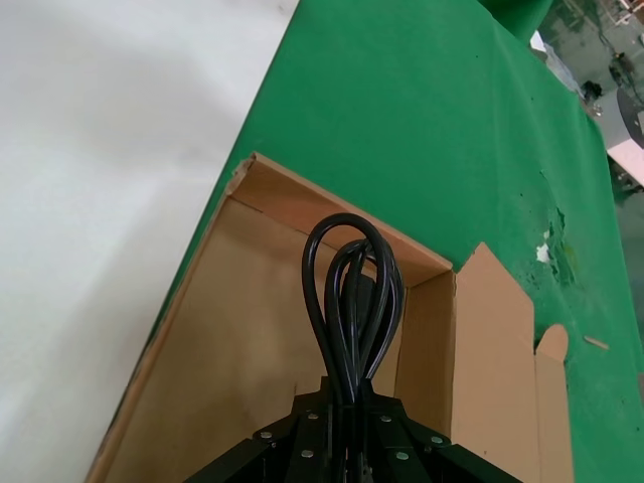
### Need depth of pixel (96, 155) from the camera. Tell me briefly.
Around 24.3 centimeters.

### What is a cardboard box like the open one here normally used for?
packing and storing items

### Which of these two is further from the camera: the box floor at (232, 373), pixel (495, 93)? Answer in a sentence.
I think pixel (495, 93).

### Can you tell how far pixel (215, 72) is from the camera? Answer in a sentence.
I'd say 31.6 centimeters.

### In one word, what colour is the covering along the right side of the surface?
Green

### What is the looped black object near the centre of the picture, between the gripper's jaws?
It is a bundled black cable.

